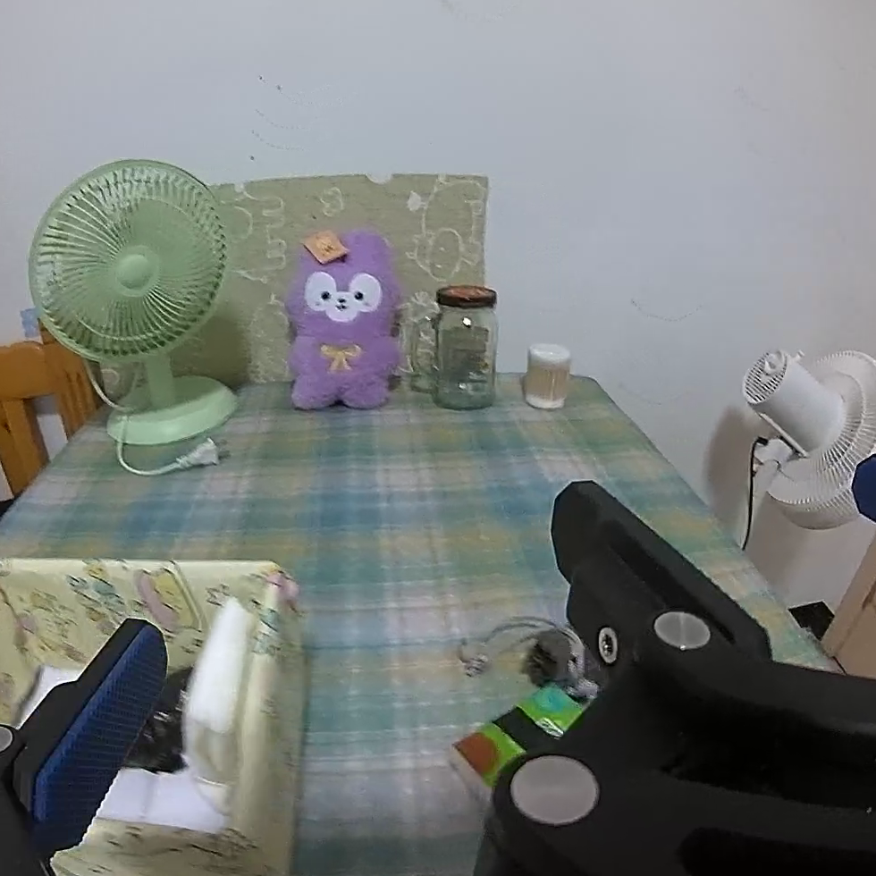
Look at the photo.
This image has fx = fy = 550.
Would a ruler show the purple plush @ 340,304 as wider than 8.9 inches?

No

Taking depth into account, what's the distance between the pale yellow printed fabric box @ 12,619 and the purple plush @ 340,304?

19.3 inches

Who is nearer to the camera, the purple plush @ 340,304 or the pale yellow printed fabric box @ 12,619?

The pale yellow printed fabric box

